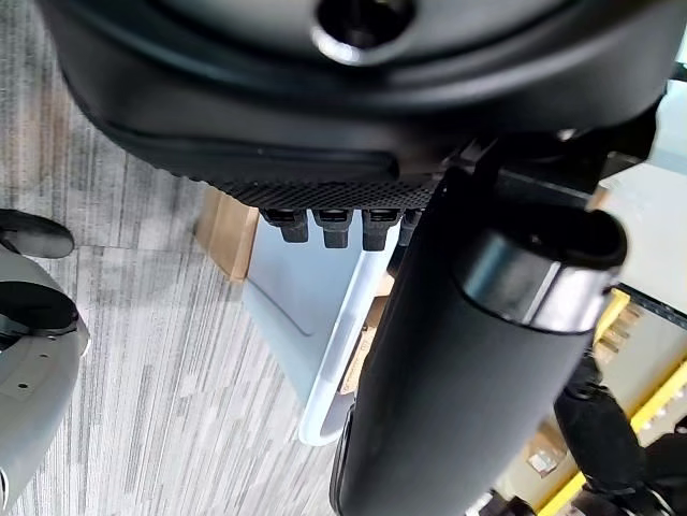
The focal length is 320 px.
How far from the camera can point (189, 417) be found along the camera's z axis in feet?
2.98

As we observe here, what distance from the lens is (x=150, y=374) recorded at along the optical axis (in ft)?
2.50

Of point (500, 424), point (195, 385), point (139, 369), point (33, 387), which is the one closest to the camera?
point (500, 424)

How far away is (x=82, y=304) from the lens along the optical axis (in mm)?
597

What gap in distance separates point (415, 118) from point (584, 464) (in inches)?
12.58

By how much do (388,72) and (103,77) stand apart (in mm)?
36

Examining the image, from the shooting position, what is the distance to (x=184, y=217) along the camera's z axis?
24.76 inches

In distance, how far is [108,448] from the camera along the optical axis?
31.18 inches

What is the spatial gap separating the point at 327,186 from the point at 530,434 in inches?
2.73

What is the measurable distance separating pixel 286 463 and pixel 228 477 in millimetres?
286

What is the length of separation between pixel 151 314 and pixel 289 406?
681 millimetres

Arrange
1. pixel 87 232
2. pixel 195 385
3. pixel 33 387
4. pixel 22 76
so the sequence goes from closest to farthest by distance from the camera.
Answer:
pixel 33 387 → pixel 22 76 → pixel 87 232 → pixel 195 385

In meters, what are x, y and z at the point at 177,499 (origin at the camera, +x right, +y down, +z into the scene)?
(-0.593, 0.723, 1.051)

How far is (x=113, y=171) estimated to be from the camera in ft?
1.73

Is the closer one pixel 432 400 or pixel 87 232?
pixel 432 400

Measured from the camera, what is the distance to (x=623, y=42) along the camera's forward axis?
0.111 feet

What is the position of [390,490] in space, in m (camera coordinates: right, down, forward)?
(0.007, 0.050, 0.077)

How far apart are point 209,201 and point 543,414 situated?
66.8 cm

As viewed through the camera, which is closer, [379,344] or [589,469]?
[379,344]

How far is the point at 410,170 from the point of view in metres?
0.06

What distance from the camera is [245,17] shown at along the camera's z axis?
34 millimetres

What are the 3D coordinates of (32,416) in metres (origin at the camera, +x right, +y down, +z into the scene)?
(-0.225, 0.096, 0.218)

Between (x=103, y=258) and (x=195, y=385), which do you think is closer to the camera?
(x=103, y=258)
